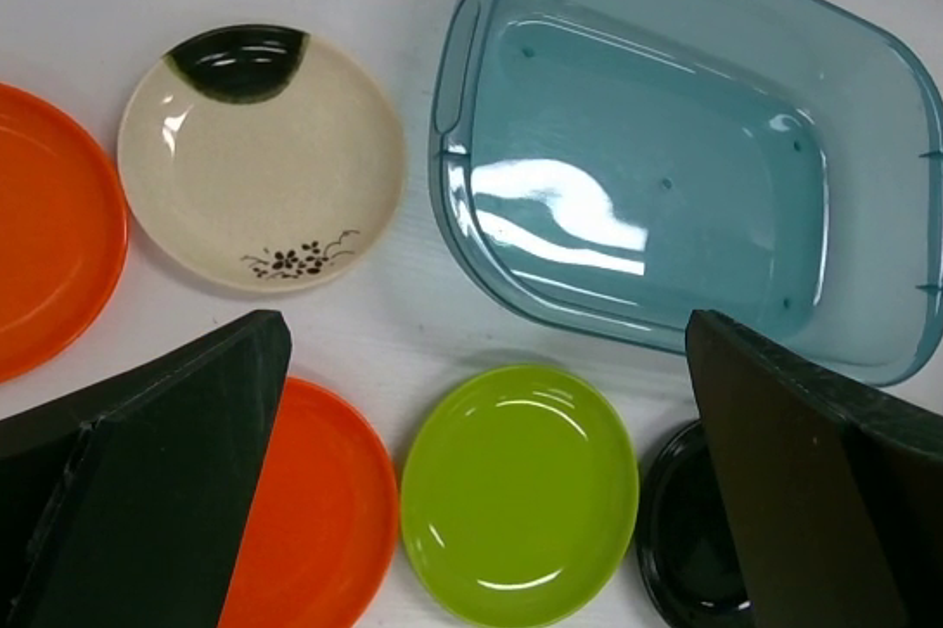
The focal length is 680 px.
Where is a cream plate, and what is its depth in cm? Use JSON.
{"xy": [260, 146], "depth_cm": 38.0}
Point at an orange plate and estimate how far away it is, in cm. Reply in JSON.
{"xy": [38, 201], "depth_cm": 33.4}
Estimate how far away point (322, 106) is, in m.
0.395
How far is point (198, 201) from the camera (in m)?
0.363
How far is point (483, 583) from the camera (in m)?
0.389
